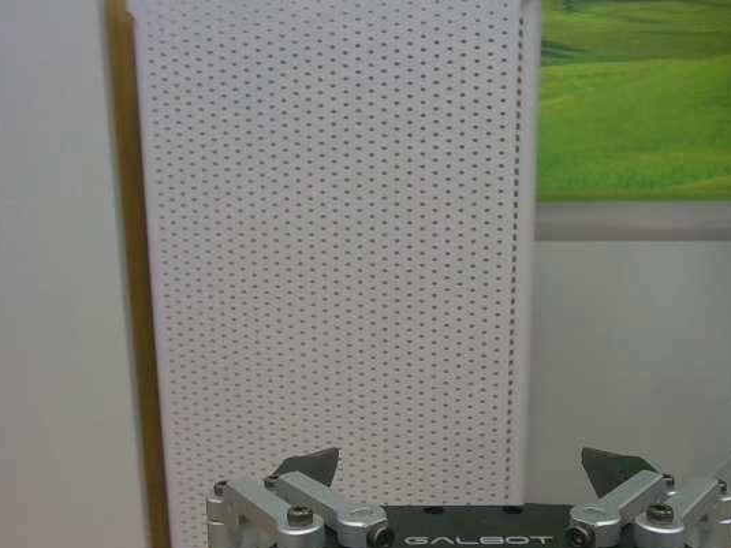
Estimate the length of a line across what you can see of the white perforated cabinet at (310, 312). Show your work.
Actual span ≈ 54.4 cm
Edges: (155, 312), (529, 312)
Span in the image = 529 - 155 = 374 px
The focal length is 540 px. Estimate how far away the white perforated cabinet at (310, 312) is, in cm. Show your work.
Depth = focal length · actual span / span in the image = 540 · 54.4 / 374 = 78.5 cm
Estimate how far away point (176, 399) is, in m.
0.809
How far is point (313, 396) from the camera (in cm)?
77.5
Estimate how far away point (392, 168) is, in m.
0.710
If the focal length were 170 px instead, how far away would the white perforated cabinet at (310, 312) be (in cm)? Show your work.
Depth = focal length · actual span / span in the image = 170 · 54.4 / 374 = 24.7 cm
